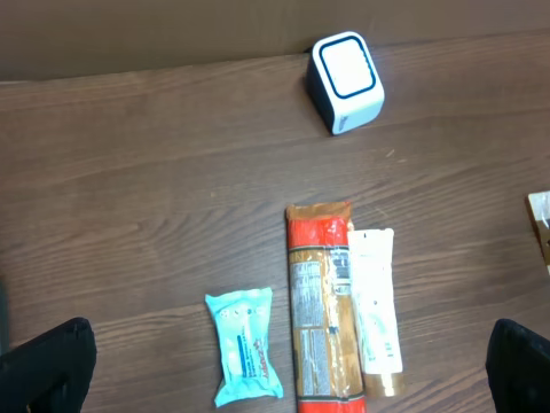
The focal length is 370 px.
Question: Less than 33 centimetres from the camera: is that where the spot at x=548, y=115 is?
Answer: No

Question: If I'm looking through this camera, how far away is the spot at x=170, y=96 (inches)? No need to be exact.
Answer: Around 23 inches

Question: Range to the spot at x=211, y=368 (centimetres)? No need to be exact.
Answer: Around 47 centimetres

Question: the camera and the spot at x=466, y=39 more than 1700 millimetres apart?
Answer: No

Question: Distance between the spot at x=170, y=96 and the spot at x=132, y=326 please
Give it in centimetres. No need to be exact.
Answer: Around 35 centimetres

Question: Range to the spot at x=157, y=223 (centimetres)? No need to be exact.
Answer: Around 52 centimetres

